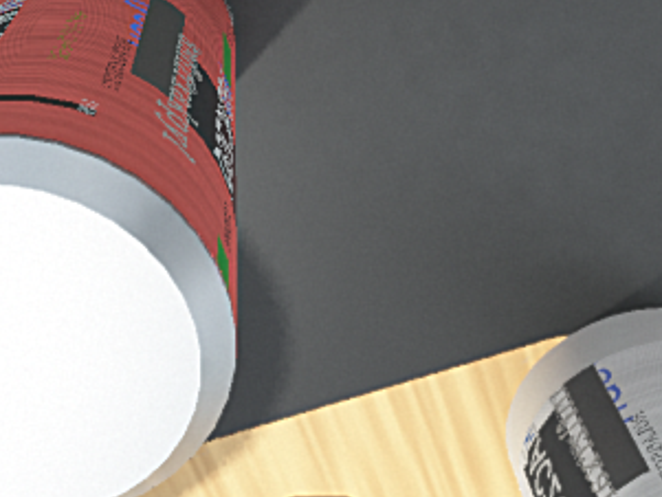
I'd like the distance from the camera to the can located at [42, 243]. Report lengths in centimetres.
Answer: 11.5 centimetres
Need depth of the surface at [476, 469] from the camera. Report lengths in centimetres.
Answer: 30.2 centimetres
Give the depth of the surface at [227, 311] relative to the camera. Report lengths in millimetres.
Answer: 124 millimetres
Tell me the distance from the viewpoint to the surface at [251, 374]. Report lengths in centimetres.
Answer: 28.3 centimetres
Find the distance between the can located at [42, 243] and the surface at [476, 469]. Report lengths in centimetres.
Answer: 20.9 centimetres
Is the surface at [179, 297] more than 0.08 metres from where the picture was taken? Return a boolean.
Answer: true
